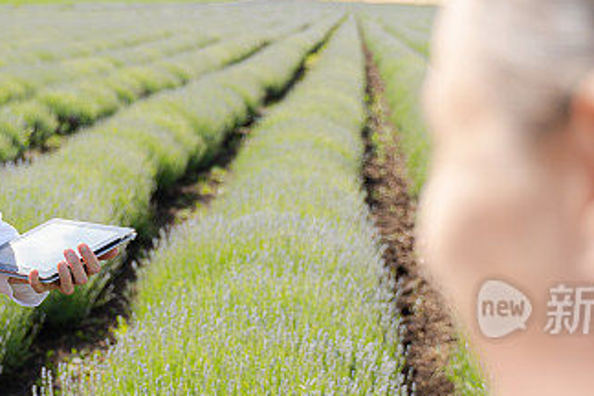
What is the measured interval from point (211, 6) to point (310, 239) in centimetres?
6534

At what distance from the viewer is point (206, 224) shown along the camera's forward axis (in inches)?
259

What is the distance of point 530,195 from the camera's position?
21.3 inches

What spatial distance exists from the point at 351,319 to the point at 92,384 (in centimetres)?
127

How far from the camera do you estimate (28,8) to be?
161 ft

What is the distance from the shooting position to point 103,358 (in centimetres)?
538

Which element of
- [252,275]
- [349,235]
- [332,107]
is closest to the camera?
[252,275]

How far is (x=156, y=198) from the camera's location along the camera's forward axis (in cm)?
969

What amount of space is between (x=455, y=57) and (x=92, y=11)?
50.1m

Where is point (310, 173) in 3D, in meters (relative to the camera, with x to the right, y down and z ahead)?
(0.10, -0.19, 8.63)

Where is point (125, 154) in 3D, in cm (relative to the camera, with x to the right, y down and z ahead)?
(-141, -36, 884)

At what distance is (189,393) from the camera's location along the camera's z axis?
3529mm

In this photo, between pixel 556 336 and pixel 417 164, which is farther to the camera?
pixel 417 164

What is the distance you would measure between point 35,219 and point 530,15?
5.98 meters

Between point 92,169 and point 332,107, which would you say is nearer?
point 92,169

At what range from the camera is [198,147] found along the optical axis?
11.2m

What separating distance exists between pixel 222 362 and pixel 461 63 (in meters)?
3.39

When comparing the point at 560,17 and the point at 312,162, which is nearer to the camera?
the point at 560,17

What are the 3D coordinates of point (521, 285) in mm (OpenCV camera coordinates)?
(113, 45, 564)

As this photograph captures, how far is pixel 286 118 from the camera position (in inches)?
513

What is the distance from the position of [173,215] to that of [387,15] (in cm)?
6365

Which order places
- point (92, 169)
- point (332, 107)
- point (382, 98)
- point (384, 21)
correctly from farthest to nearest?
point (384, 21) > point (382, 98) > point (332, 107) > point (92, 169)

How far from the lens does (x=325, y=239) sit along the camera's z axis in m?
6.16
